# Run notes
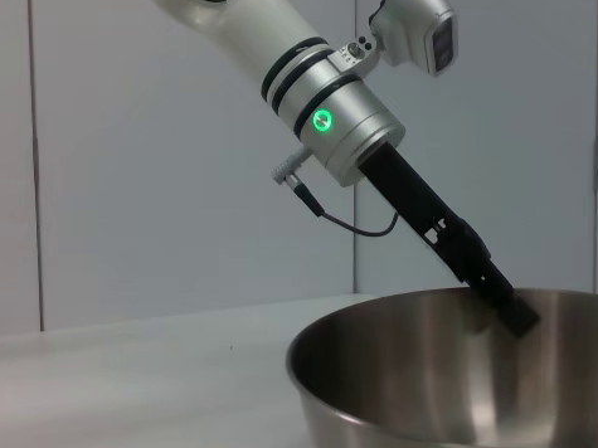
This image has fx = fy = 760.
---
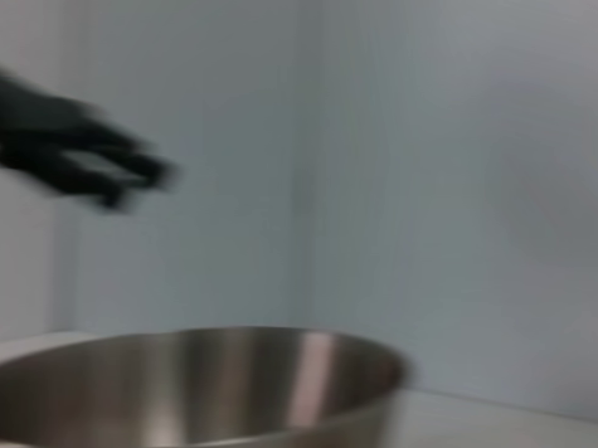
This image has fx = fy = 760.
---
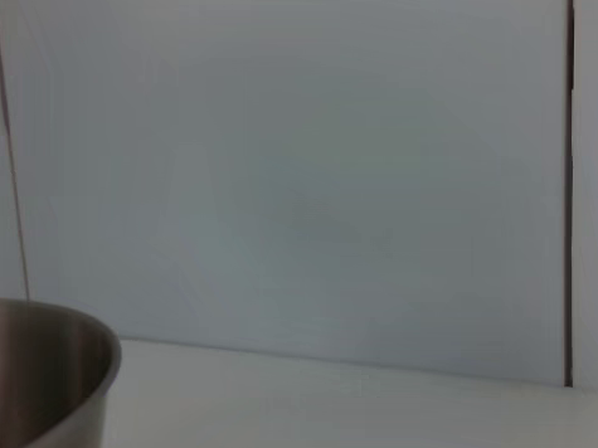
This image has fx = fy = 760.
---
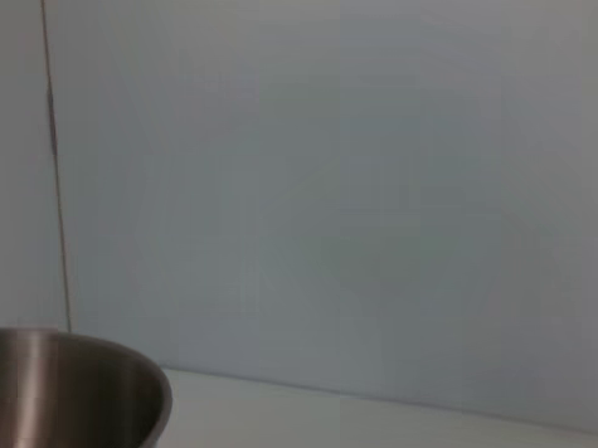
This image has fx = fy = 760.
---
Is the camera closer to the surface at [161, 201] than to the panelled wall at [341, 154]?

No.

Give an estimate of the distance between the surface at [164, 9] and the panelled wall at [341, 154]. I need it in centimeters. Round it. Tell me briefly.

That's roughly 16cm.

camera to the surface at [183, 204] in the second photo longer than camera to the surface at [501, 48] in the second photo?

Yes.

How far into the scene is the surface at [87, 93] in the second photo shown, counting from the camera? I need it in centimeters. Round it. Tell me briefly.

I'd estimate 94cm.

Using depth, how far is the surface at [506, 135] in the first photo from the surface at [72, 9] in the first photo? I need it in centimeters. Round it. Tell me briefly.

About 49cm, straight-line.

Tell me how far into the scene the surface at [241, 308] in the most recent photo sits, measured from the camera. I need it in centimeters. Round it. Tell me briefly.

Depth: 52cm.

